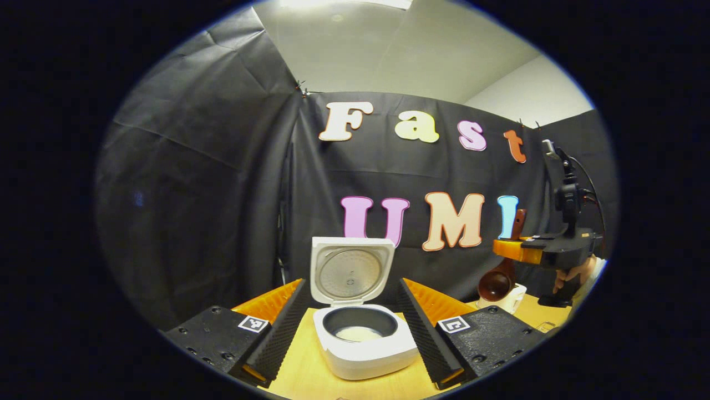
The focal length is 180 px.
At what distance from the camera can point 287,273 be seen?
77.4 cm

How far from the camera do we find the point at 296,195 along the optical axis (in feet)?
2.624

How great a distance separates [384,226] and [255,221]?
22.21 inches

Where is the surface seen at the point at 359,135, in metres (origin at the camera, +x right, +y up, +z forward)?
(0.029, 0.404, 0.876)

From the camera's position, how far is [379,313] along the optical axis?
415 millimetres

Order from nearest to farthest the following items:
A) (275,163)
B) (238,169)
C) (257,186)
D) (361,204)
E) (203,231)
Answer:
(203,231) < (238,169) < (257,186) < (275,163) < (361,204)

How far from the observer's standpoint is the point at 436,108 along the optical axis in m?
0.868

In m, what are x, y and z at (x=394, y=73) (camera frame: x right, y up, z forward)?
(0.435, 1.552, 1.370)

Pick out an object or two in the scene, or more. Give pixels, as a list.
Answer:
- wooden table [299, 378]
- wooden spoon [495, 284]
- white rice cooker [363, 347]
- white chopstick holder [515, 299]

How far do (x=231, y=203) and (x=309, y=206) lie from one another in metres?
0.398

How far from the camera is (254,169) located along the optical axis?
596 mm

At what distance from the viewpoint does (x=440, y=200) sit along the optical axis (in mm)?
780

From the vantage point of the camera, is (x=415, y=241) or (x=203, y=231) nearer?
(x=203, y=231)

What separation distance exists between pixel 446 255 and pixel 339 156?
0.780m

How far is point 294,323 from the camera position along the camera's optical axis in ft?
0.298

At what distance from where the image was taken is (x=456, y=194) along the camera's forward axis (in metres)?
0.780

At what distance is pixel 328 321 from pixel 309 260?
0.434 m

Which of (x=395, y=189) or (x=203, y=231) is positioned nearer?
(x=203, y=231)
